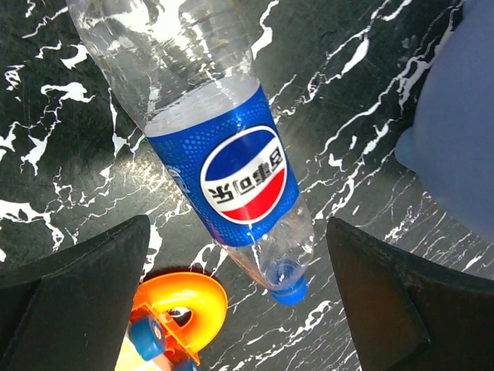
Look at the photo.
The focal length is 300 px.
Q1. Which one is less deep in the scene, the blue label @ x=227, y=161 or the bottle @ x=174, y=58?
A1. bottle

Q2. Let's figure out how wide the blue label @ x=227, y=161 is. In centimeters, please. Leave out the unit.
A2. 5.7

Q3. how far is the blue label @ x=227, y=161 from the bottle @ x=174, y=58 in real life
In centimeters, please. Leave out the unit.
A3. 5.0

